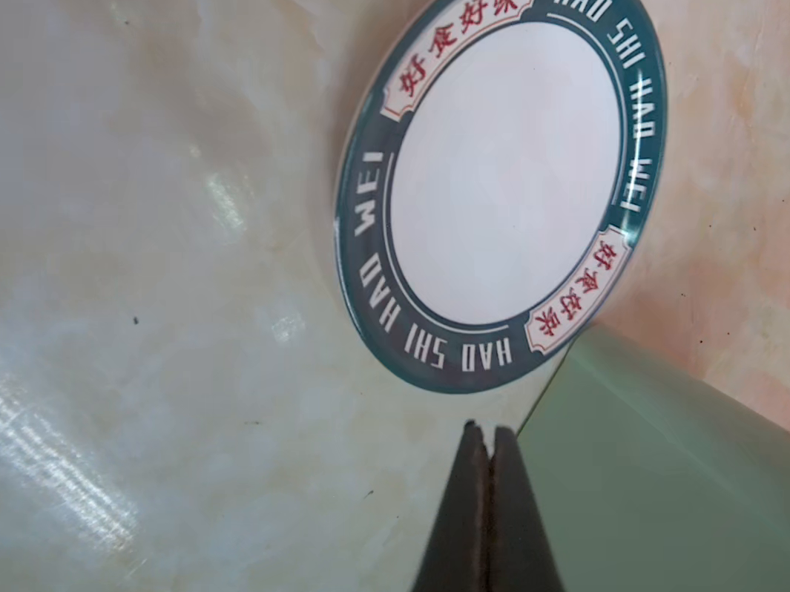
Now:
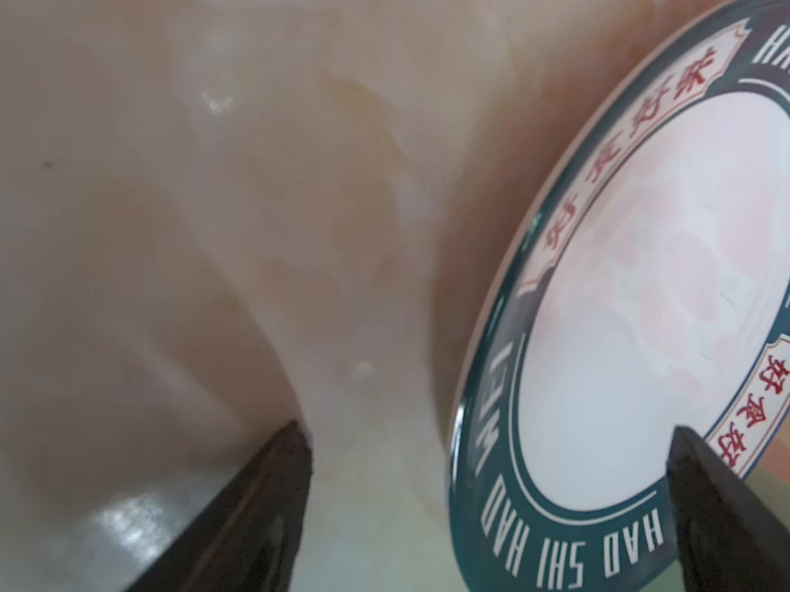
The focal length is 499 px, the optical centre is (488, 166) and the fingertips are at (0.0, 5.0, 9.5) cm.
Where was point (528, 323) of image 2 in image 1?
[395, 147]
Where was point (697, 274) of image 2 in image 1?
[534, 156]
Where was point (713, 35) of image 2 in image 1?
out of view
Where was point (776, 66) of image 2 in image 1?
[574, 9]
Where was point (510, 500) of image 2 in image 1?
[385, 277]
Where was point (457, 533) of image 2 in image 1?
[343, 267]
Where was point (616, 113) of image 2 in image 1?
[442, 5]
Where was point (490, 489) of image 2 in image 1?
[368, 257]
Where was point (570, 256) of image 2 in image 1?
[431, 120]
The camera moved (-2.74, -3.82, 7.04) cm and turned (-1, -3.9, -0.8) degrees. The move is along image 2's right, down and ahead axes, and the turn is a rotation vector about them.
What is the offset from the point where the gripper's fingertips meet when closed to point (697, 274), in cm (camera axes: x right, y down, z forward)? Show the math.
Match in image 1: (534, 156)
Lens distortion: small
With the camera's turn undone = (534, 156) rotated by (1, 3.9, 0.8) degrees = (569, 148)
Disparity in x = 569 - 697 = -128 px
Pixels from centre = 569 - 488 = 81 px
Depth = (focal length × move right - pixels from centre × move ahead) / disparity = (499 × (-2.74) - 81 × 7.04) / (-128) = (-1367.26 - 570.24) / (-128) = -1937.5 / (-128) = 15.1 cm
Right of the camera ≈ 6.4 cm
Down from the camera ≈ 3.1 cm
Offset = (right, down, depth) - fingertips = (6.4, 3.1, 15.1) - (0.0, 5.0, 9.5) = (6.4, -1.9, 5.6) cm
Between the fingers? no
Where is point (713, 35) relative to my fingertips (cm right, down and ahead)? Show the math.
Match in image 1: out of view, so can't triangulate
Estimated depth ≈ 11.1 cm
Right of the camera ≈ 5.0 cm
Down from the camera ≈ -2.7 cm
Offset = (right, down, depth) - fingertips = (5.0, -2.7, 11.1) - (0.0, 5.0, 9.5) = (5.0, -7.7, 1.6) cm
Between the fingers? no
